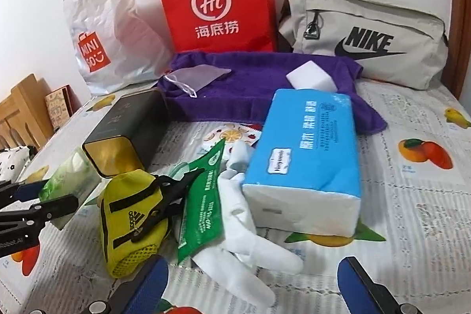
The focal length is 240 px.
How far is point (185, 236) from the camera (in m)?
0.180
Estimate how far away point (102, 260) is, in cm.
20.2
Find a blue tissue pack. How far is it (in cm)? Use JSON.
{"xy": [301, 185], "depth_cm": 16.5}
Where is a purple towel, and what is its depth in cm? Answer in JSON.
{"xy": [244, 103], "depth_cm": 30.0}
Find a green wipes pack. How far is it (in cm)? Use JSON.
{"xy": [202, 226], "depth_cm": 17.5}
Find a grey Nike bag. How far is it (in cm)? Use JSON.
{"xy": [400, 44], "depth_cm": 32.9}
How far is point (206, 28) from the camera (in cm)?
42.4
